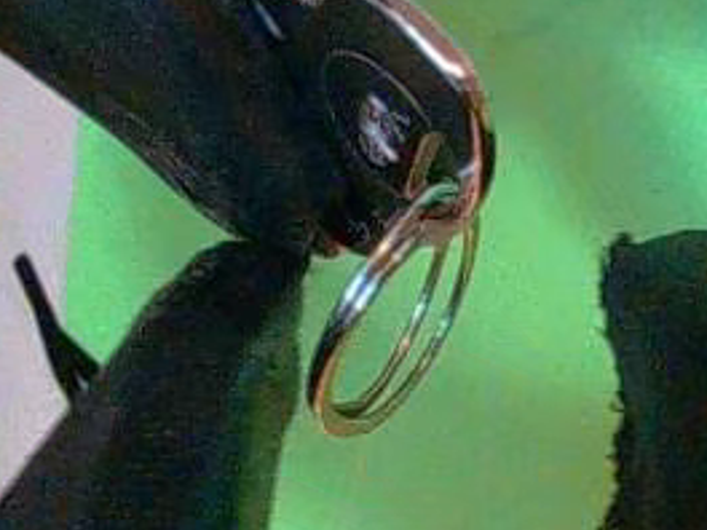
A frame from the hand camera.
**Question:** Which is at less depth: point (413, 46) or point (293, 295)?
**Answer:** point (413, 46)

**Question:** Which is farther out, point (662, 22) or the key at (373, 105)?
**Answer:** point (662, 22)

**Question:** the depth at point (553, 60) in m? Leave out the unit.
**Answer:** 0.257

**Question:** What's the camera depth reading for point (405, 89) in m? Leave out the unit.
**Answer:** 0.079

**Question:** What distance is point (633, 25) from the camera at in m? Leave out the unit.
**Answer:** 0.241

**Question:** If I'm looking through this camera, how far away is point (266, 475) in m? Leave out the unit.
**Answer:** 0.085

